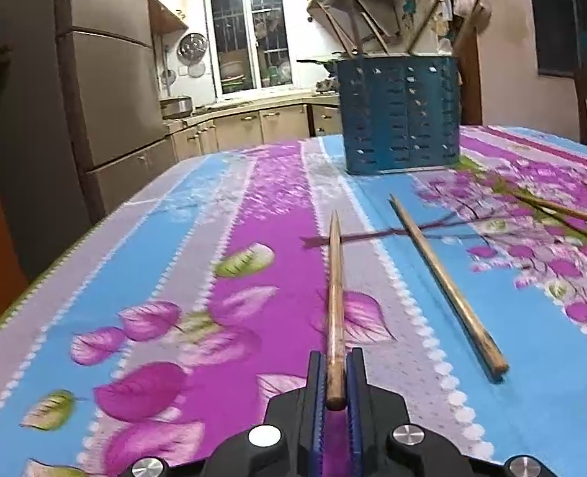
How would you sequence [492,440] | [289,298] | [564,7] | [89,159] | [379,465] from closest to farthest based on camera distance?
1. [379,465]
2. [492,440]
3. [289,298]
4. [89,159]
5. [564,7]

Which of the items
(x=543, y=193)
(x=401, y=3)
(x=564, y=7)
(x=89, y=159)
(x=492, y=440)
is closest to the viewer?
(x=492, y=440)

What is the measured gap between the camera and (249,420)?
0.446 feet

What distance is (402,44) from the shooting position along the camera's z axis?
214.7 cm

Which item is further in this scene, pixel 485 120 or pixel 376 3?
pixel 376 3

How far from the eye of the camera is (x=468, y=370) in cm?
13.9

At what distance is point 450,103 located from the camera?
40.4 cm

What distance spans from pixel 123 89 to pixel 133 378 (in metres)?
1.04

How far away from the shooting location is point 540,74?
144.4 centimetres

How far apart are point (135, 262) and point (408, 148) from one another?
0.32m

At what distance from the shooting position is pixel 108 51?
86.9 centimetres

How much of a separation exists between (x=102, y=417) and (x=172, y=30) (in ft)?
12.11

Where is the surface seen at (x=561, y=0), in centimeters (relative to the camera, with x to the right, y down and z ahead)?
(137.7, -132.3, 136.4)

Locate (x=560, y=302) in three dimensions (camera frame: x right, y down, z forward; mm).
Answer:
(141, 33, 165)

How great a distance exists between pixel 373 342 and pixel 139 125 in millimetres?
1132

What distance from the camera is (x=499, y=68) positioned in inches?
55.70

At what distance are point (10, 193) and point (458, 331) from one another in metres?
1.06

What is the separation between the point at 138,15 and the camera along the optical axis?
3.471 feet

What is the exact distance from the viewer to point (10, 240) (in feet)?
2.50

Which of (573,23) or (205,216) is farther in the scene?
(573,23)

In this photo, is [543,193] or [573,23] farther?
[573,23]

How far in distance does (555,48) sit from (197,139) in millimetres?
2088

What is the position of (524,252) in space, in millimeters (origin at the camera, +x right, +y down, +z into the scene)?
(152, 8, 220)
